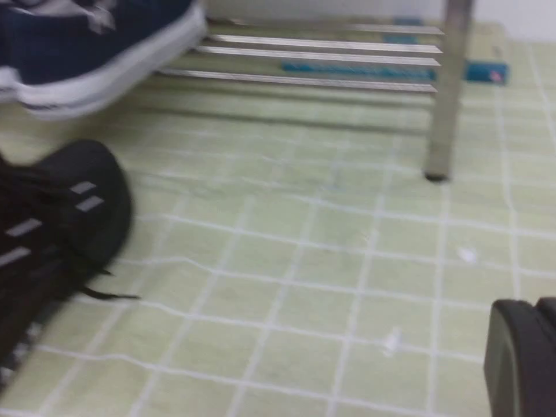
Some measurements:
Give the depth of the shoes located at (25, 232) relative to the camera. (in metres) 0.311 m.
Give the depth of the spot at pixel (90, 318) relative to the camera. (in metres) 0.325 m.
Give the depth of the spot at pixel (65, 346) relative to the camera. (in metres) 0.308 m.
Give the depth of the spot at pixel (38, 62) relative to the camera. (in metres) 0.394 m.
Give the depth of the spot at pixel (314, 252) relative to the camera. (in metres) 0.362 m.
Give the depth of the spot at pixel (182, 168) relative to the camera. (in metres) 0.472 m.
